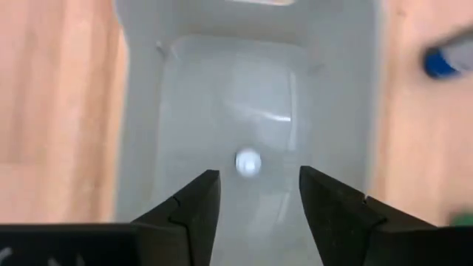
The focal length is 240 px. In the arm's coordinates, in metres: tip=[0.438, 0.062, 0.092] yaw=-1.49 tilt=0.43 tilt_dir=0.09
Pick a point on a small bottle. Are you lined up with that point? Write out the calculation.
Small bottle: pixel (448, 58)
Going straight down, the gripper lands at: (254, 167)
Offset right in the picture ~ 0.145 m
Offset up in the picture ~ 0.081 m
Picture right, in the arm's axes = (cos(yaw), sin(yaw)) = (cos(-1.49), sin(-1.49)) = (0.081, -0.997)
Picture up, in the arm's axes = (-sin(yaw), cos(yaw)) = (0.997, 0.081)
Move = offset right * picture right + offset up * picture up = 0.145 * (0.081, -0.997) + 0.081 * (0.997, 0.081) = (0.093, -0.138) m
Target = tip + move = (0.438, 0.062) + (0.093, -0.138) = (0.531, -0.076) m
Distance to move = sqrt(0.093**2 + (-0.138)**2) = 0.166 m
Lined up (within 0.02 m)? 0.166 >= 0.02, so no
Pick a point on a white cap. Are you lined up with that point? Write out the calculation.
White cap: pixel (248, 158)
Going straight down, the gripper lands at: (254, 167)
Offset right in the picture ~ -0.004 m
Offset up in the picture ~ 0.006 m
Picture right, in the arm's axes = (cos(yaw), sin(yaw)) = (cos(-1.49), sin(-1.49)) = (0.081, -0.997)
Picture up, in the arm's axes = (-sin(yaw), cos(yaw)) = (0.997, 0.081)
Move = offset right * picture right + offset up * picture up = -0.004 * (0.081, -0.997) + 0.006 * (0.997, 0.081) = (0.006, 0.004) m
Target = tip + move = (0.438, 0.062) + (0.006, 0.004) = (0.444, 0.066) m
Distance to move = sqrt(0.006**2 + 0.004**2) = 0.007 m
Lined up (within 0.02 m)? 0.007 < 0.02, so yes
